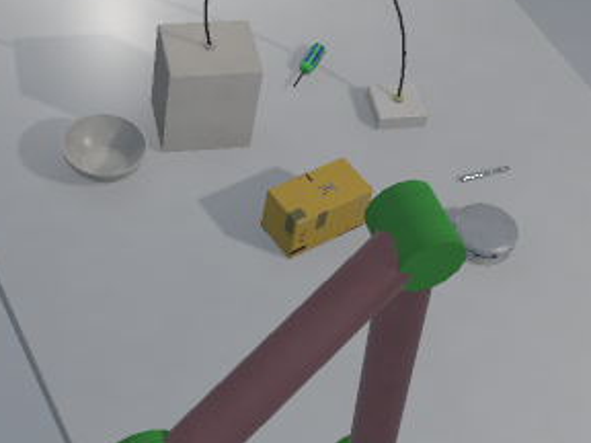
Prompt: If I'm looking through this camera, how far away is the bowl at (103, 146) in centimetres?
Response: 181 cm

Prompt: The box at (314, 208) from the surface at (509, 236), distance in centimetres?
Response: 27 cm

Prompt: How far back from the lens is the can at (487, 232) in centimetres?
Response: 177 cm

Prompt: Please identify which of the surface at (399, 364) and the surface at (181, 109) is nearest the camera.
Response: the surface at (399, 364)

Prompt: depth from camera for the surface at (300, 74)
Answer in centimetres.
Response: 195 cm

